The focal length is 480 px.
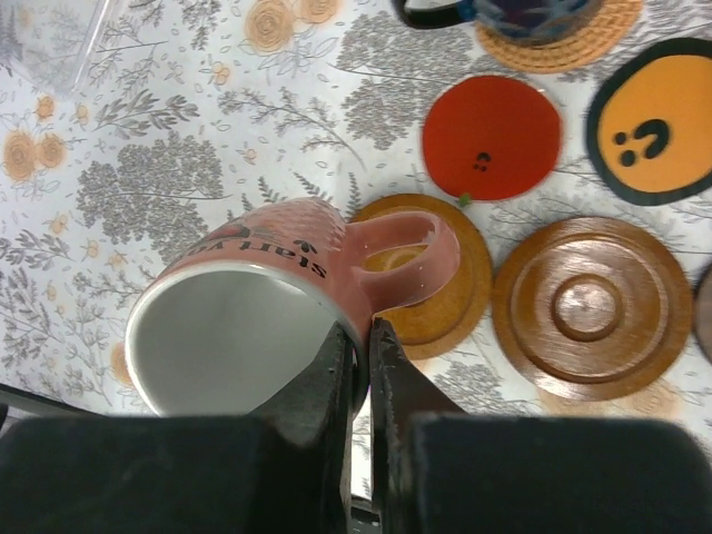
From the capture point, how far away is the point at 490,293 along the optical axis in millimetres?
297

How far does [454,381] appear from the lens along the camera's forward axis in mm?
320

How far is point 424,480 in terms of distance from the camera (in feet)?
0.102

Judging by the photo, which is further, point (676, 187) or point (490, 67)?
point (490, 67)

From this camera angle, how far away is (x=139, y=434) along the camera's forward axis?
34mm

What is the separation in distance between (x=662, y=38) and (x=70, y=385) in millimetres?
533

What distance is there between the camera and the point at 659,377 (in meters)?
0.266

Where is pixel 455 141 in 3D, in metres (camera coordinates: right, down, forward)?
(0.063, -0.079, 0.305)

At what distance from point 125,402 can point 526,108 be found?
1.317 ft

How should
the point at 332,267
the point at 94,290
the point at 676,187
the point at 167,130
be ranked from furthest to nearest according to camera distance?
the point at 94,290 → the point at 167,130 → the point at 676,187 → the point at 332,267

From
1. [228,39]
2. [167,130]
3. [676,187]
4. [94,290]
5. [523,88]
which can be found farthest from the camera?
[94,290]

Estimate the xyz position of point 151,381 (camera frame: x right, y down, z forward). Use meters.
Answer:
(-0.059, 0.033, 0.139)

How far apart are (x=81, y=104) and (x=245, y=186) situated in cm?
18.0

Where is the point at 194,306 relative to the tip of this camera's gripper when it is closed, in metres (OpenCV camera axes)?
(-0.053, -0.008, 0.004)

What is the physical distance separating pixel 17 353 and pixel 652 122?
56.7 centimetres

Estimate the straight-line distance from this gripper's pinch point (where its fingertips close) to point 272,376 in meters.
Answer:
0.039

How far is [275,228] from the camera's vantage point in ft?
0.456

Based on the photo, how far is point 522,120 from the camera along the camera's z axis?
0.290m

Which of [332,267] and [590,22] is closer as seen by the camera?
[332,267]

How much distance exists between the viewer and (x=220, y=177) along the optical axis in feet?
1.224

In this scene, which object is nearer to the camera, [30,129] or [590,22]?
[590,22]

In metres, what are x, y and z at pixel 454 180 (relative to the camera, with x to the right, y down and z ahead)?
(0.063, -0.055, 0.307)

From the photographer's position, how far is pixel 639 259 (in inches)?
10.48

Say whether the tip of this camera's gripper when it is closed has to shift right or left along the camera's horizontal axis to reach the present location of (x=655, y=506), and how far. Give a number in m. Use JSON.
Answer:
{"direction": "right", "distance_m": 0.017}

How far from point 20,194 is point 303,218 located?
1.390 ft

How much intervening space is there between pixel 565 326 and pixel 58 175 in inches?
17.20

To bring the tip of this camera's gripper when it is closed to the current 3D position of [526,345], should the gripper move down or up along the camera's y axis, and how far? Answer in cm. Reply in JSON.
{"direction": "down", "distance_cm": 2.8}
